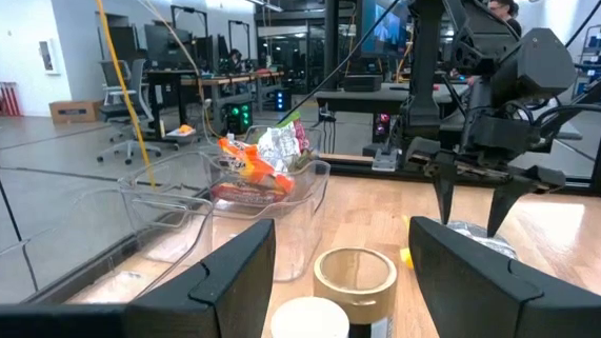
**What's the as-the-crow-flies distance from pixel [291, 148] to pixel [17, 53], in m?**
6.777 metres.

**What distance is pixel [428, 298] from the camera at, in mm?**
91 millimetres.

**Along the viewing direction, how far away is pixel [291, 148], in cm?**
64.7 centimetres.

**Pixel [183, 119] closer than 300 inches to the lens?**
Yep.

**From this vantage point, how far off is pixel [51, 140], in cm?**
478.7 centimetres.

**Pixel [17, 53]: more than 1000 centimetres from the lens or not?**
Nope.

